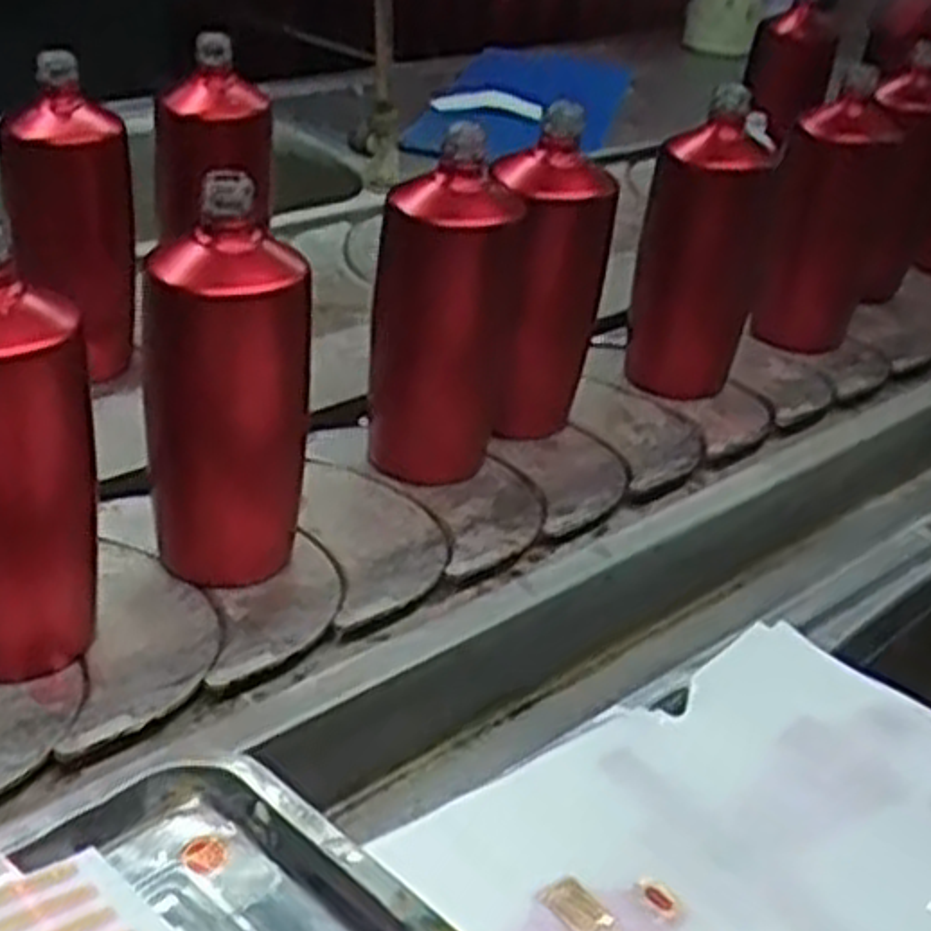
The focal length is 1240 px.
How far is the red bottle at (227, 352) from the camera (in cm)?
64.3
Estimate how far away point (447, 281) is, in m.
0.708
